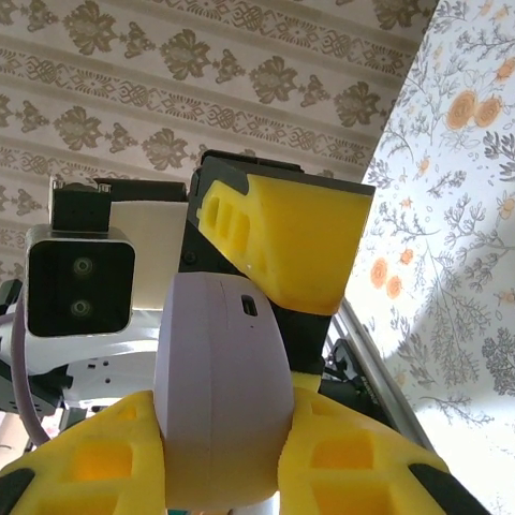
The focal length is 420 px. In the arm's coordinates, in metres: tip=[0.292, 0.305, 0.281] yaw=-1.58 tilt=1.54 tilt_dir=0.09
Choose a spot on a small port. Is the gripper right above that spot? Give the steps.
Small port: pixel (249, 307)
Spot straight below the gripper: (219, 416)
Gap right in the image ≈ 0.020 m
Gap up in the image ≈ 0.015 m
Image right, in the arm's axes = (cos(yaw), sin(yaw)) = (cos(-1.58), sin(-1.58)) = (-0.009, -1.000)
Image up, in the arm's axes = (-sin(yaw), cos(yaw)) = (1.000, -0.009)
Move = gap right × image right + gap up × image up = 0.020 × (-0.009, -1.000) + 0.015 × (1.000, -0.009) = (0.015, -0.020) m
New position = tip + move = (0.292, 0.305) + (0.015, -0.020) = (0.307, 0.285) m
Distance to move = √(0.015² + (-0.020)²) = 0.025 m
Lined up (within 0.02 m)? 0.025 ≥ 0.02, so no
